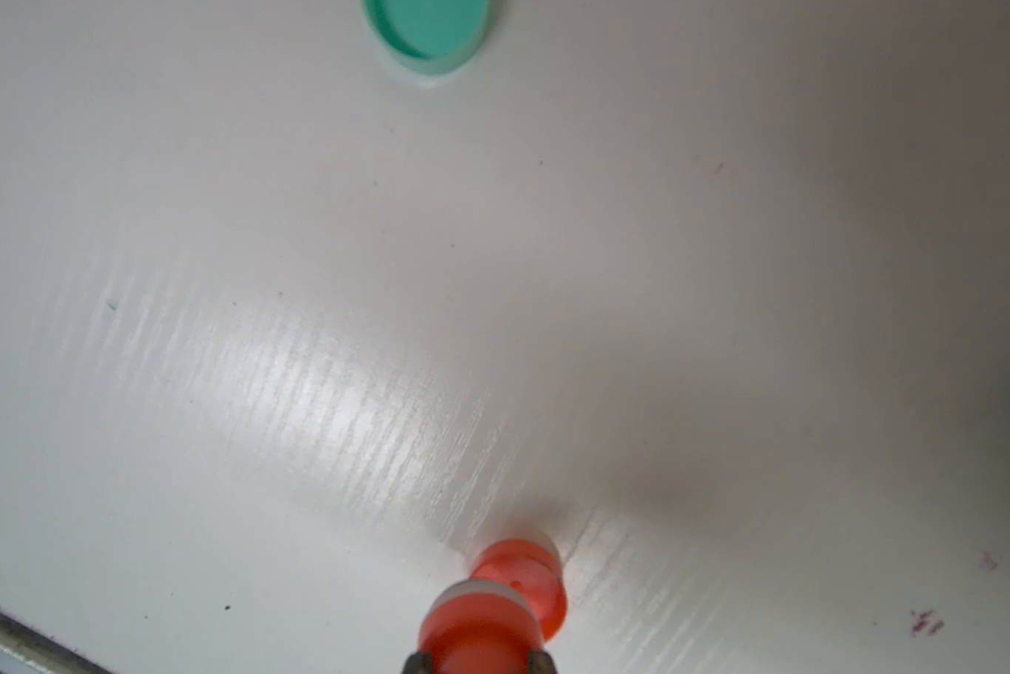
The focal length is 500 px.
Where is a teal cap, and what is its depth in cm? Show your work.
Pixel: (425, 10)
Edges: (369, 23), (488, 23)
Apparent size = 488 - 369 = 119 px
True size ~ 2.5 cm
Distance from the camera = focal length * true size / apparent size = 500 * 2.5 / 119 = 10.5 cm
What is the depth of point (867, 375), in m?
0.12
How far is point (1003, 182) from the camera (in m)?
0.11
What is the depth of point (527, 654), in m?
0.09
